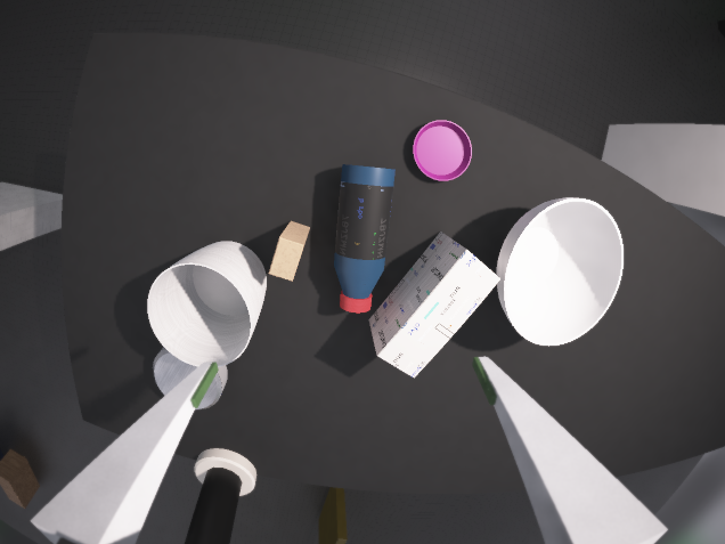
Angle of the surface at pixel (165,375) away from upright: 90°
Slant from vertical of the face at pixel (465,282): 90°
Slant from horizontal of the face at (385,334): 90°
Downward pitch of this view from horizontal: 72°
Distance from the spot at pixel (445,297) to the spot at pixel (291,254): 12.9 cm
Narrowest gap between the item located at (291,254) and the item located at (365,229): 2.5 cm
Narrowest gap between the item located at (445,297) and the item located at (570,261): 0.4 cm
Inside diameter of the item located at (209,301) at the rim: 8.9 cm
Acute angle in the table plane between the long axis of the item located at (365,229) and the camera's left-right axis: 84°
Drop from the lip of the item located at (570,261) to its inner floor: 6.9 cm
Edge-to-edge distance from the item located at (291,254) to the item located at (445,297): 9.6 cm
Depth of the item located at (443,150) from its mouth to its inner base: 0.8 cm
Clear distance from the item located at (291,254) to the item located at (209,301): 2.0 cm
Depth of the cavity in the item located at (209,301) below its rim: 9.3 cm
